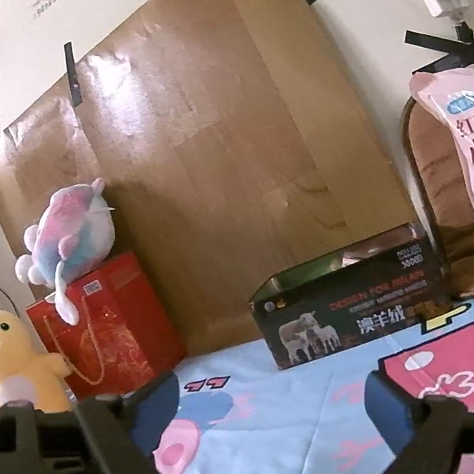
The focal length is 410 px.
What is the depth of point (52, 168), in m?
0.63
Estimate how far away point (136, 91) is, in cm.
53.4
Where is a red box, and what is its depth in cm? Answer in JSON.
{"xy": [122, 341], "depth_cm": 56.4}
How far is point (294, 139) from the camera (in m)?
0.49
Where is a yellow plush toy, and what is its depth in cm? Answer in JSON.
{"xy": [13, 371], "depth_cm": 52.5}
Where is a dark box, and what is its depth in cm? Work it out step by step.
Location: (378, 285)
Edges: (261, 331), (437, 263)
Apparent size = √((437 − 261)² + (331 − 263)²) = 189 px
Physical size ≈ 19.5 cm
Distance = focal length × physical size ÷ apparent size = 410 × 19.5 ÷ 189 = 42.3 cm
